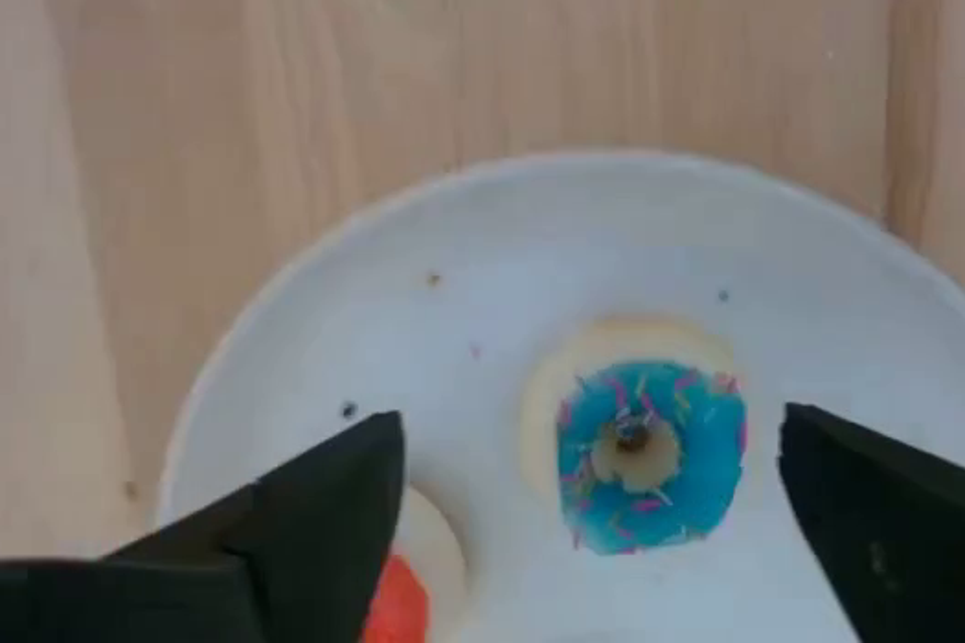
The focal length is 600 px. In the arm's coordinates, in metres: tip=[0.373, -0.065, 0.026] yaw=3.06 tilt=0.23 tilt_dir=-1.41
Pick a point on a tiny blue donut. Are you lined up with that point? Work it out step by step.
Tiny blue donut: pixel (651, 449)
Where the gripper would land: (585, 407)
Offset right in the image ≈ 0.014 m
Offset up in the image ≈ -0.010 m
Image right, in the arm's axes = (cos(yaw), sin(yaw)) = (cos(3.06), sin(3.06)) = (-0.997, 0.082)
Image up, in the arm's axes = (-sin(yaw), cos(yaw)) = (-0.082, -0.997)
Move = offset right · image right + offset up · image up = 0.014 · (-0.997, 0.082) + (-0.010) · (-0.082, -0.997) = (-0.013, 0.011) m
Goal = tip + move = (0.373, -0.065) + (-0.013, 0.011) = (0.360, -0.054) m
Length of the move = √((-0.013)² + 0.011²) = 0.017 m
Lined up (within 0.02 m)? 0.017 < 0.02, so yes
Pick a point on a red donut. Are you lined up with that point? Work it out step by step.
Red donut: pixel (394, 603)
Where the gripper would land: (585, 407)
Offset right in the image ≈ -0.041 m
Offset up in the image ≈ -0.044 m
Image right, in the arm's axes = (cos(yaw), sin(yaw)) = (cos(3.06), sin(3.06)) = (-0.997, 0.082)
Image up, in the arm's axes = (-sin(yaw), cos(yaw)) = (-0.082, -0.997)
Move = offset right · image right + offset up · image up = -0.041 · (-0.997, 0.082) + (-0.044) · (-0.082, -0.997) = (0.044, 0.041) m
Goal = tip + move = (0.373, -0.065) + (0.044, 0.041) = (0.417, -0.024) m
Length of the move = √(0.044² + 0.041²) = 0.060 m
Lined up (within 0.02 m)? 0.060 ≥ 0.02, so no
